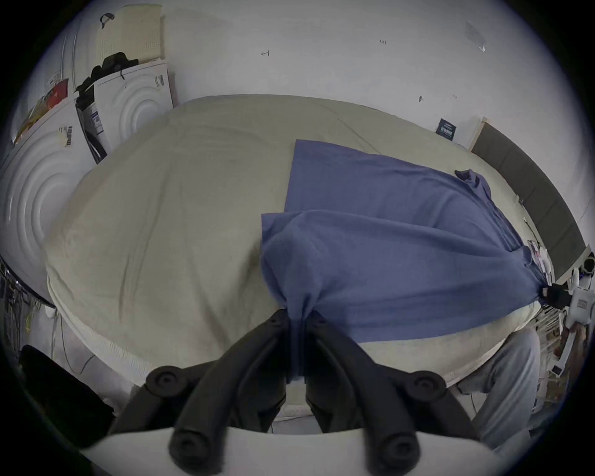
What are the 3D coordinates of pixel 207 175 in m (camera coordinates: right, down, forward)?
(-0.142, -0.100, 0.241)

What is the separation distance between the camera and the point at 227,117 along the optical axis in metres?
0.413

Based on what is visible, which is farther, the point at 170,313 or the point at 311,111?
the point at 311,111

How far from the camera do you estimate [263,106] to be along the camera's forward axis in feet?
1.692

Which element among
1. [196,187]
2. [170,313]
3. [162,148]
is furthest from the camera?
[162,148]

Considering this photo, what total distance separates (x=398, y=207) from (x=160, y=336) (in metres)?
0.330

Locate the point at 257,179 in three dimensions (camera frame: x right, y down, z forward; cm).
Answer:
(-5.9, -8.6, 23.9)

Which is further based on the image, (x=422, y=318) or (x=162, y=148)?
(x=162, y=148)

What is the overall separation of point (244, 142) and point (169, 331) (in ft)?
1.092

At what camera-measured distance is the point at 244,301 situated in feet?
0.488

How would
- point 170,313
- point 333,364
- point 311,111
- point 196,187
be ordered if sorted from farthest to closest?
point 311,111
point 196,187
point 170,313
point 333,364

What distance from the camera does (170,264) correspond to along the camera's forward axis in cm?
15.9

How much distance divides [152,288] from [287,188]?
0.208 meters

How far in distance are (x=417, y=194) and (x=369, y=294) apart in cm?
21.2

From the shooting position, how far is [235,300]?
148 millimetres

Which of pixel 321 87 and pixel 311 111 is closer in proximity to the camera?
pixel 311 111

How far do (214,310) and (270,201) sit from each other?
0.140 metres

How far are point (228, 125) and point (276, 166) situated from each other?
0.248m

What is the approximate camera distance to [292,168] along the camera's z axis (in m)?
0.259

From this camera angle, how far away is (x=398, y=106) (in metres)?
0.779

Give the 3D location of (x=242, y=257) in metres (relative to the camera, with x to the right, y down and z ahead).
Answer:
(-0.056, 0.019, 0.170)

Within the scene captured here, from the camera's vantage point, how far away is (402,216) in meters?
0.218

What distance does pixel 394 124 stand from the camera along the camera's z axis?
590mm
